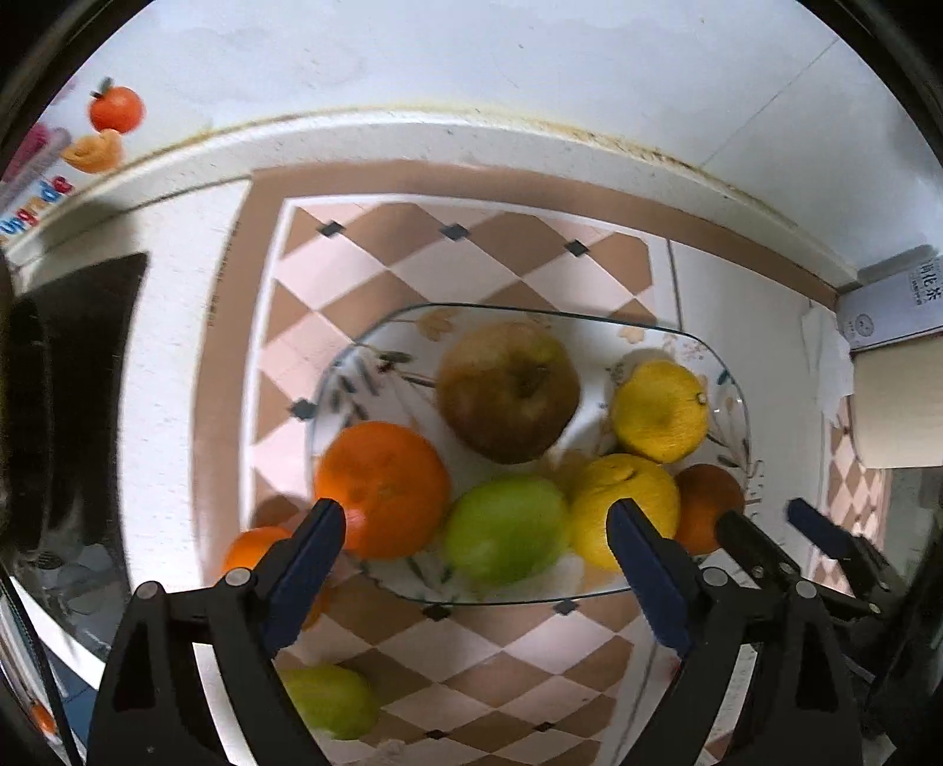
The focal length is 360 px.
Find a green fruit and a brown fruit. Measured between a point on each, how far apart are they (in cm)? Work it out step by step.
Green fruit: at (505, 530), depth: about 14.2 cm
Brown fruit: at (708, 490), depth: about 16.4 cm
Gap in the image plane: about 11.6 cm
Depth gap = 16.4 - 14.2 = 2.2 cm
Total distance = sqrt(gap in the image plane^2 + depth gap^2) = sqrt(11.6^2 + 2.2^2) = 11.8 cm
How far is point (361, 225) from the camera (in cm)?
21.0
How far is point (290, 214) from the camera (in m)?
0.205
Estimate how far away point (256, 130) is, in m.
0.165
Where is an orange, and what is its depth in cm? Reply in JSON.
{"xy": [391, 485], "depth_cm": 14.1}
